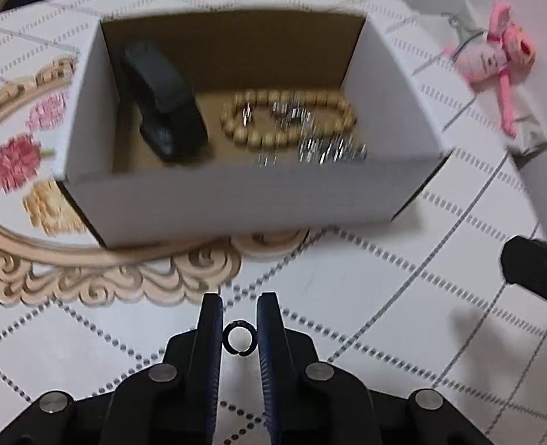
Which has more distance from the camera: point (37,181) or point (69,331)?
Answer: point (37,181)
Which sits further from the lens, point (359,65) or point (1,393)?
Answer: point (359,65)
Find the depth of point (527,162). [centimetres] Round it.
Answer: 69cm
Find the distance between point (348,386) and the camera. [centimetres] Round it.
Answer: 7cm
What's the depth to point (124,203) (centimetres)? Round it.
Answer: 15cm
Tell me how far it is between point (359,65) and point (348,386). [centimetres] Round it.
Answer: 22cm
